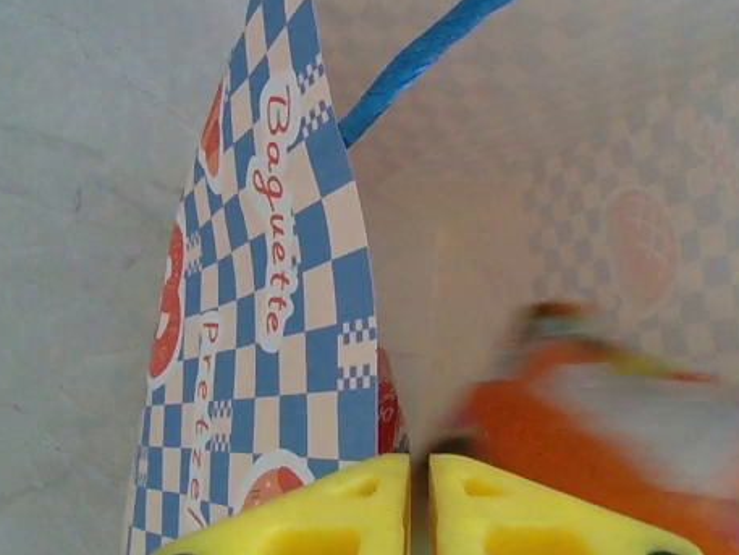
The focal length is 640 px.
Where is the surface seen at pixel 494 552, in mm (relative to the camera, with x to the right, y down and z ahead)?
(14, 30, 69)

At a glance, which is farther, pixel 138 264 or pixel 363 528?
pixel 138 264

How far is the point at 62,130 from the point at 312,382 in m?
0.31

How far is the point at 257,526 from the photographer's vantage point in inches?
2.80

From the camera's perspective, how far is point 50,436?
324mm

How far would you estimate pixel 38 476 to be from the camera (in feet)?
1.05

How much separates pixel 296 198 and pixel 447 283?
29.8cm

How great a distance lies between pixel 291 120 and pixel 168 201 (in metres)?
0.28

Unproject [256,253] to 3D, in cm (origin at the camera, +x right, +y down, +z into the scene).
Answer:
(-2.2, -0.5, 12.5)

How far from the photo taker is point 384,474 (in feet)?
0.27

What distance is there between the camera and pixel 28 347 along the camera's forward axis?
328mm

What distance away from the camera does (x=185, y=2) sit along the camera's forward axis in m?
0.40

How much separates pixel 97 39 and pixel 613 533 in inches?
15.49

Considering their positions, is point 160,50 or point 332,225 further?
point 160,50

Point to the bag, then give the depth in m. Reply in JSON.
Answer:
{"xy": [280, 326], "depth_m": 0.117}

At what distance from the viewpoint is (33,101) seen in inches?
13.86

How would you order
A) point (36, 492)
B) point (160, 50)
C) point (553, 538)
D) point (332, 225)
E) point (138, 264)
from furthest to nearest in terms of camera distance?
point (160, 50)
point (138, 264)
point (36, 492)
point (332, 225)
point (553, 538)

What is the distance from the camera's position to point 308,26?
106 mm
